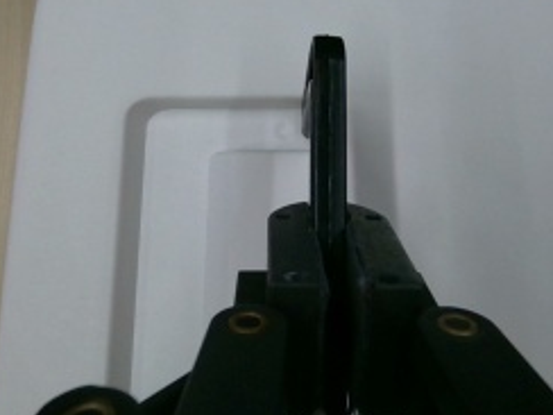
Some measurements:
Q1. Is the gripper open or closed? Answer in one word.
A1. Closed

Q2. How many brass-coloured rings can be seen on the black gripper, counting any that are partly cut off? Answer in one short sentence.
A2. There are three brass-coloured rings.

Q3. how far apart the spot at pixel (x=495, y=162) and the spot at pixel (x=329, y=128)
A3. Around 2.7 inches.

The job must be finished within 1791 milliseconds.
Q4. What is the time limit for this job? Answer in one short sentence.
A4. The time limit is 1791 milliseconds.

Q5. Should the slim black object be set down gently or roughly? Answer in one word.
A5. Gently

Q6. What distance is the spot at pixel (x=495, y=162) from the camera at?
A6. Around 5.6 inches.

